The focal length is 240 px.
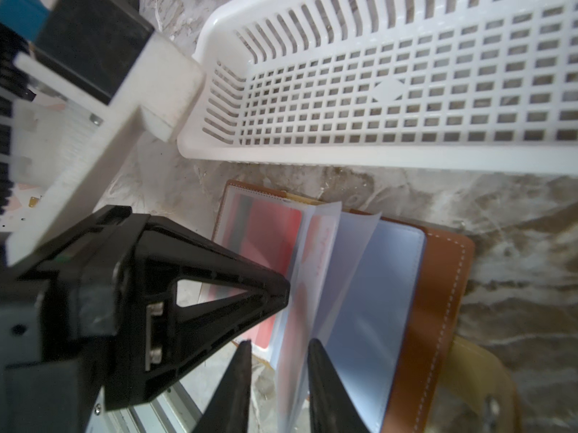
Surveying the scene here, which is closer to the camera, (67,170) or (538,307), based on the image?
(67,170)

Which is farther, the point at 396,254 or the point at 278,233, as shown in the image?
the point at 278,233

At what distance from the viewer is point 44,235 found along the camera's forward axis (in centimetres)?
7.6

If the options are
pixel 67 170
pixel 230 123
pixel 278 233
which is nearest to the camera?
pixel 67 170

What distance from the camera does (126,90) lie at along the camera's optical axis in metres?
0.08

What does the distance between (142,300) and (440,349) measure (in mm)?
127

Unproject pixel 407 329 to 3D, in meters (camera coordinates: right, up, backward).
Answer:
(0.056, -0.050, -0.118)

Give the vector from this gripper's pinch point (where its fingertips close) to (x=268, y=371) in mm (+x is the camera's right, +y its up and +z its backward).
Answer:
(-8, -44, -63)

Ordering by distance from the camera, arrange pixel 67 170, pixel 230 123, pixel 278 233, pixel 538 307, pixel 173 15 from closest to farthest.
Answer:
pixel 67 170 → pixel 538 307 → pixel 278 233 → pixel 230 123 → pixel 173 15

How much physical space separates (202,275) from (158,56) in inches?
3.15

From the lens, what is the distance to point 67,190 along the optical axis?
76mm

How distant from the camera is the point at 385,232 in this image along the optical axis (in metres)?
0.13

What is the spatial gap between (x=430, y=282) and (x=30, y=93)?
0.578ft

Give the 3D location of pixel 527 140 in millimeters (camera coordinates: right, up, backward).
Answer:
(102, 31, -108)

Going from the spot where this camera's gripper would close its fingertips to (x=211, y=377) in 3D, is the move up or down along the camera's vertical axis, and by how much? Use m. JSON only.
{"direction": "down", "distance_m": 0.063}

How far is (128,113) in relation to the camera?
0.08m

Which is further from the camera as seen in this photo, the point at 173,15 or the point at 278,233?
the point at 173,15

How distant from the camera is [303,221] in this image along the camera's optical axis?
0.15 metres

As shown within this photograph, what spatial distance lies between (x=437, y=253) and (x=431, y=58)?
0.10 meters

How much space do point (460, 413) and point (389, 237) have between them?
7.5 centimetres

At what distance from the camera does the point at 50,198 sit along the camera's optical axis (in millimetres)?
75

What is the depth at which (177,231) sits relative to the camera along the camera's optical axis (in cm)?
12.2

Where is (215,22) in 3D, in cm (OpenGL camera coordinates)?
(-5.4, 13.2, -17.4)

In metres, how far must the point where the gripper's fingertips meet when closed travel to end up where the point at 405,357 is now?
0.07

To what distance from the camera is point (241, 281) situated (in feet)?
0.39

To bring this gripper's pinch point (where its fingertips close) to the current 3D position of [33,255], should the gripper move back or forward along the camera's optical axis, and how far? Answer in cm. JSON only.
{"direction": "back", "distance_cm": 2.3}

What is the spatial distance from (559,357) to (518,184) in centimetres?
6.4
